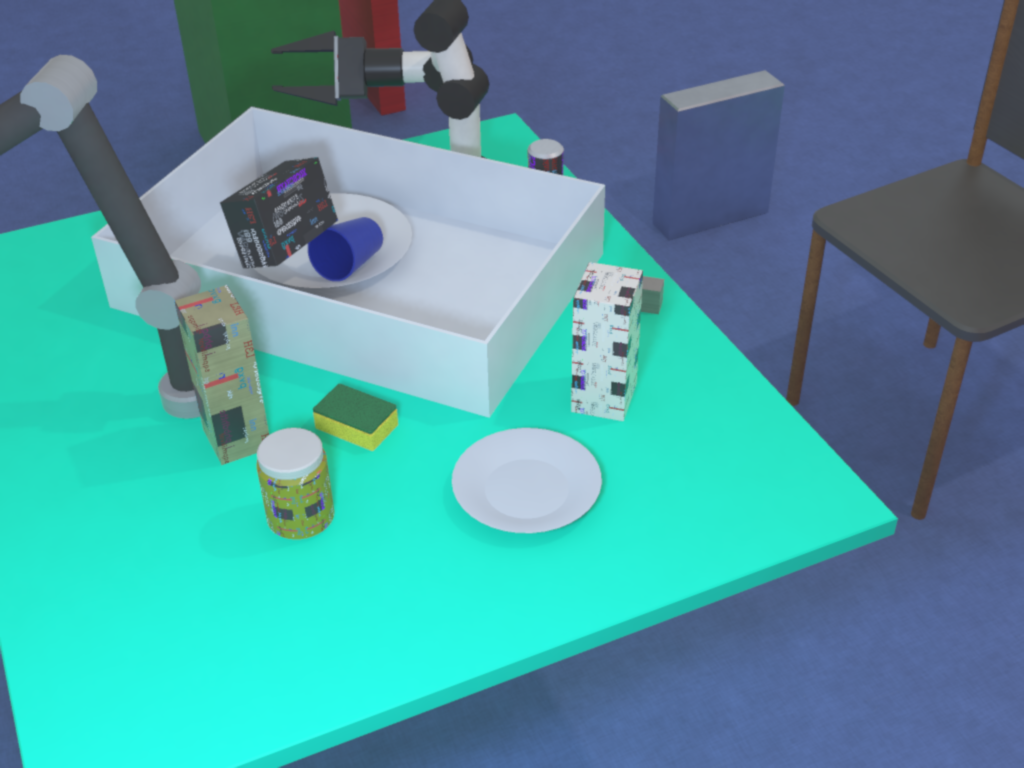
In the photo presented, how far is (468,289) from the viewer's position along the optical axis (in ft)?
6.205

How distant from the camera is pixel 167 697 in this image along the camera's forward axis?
4.453 feet

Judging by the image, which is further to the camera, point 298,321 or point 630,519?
point 298,321

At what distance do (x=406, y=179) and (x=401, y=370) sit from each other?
44.3 cm

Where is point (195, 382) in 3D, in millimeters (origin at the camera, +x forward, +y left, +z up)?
(1597, 386, 2)

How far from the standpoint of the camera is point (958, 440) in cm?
265.2

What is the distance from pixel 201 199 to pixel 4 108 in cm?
58.8

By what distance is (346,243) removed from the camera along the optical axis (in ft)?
6.383

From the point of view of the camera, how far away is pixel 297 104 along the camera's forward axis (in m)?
3.150

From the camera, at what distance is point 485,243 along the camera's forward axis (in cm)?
198.0

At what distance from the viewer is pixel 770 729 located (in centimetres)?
213.3

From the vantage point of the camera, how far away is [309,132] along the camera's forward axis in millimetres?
2051

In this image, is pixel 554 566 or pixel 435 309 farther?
pixel 435 309

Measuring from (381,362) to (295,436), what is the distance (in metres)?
0.242

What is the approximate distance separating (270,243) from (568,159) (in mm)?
1894

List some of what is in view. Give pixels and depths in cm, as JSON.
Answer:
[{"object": "box", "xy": [223, 372], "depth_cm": 154.0}]

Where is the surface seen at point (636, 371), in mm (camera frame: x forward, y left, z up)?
(1709, -162, 16)

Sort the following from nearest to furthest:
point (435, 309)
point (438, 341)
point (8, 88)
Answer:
1. point (438, 341)
2. point (435, 309)
3. point (8, 88)
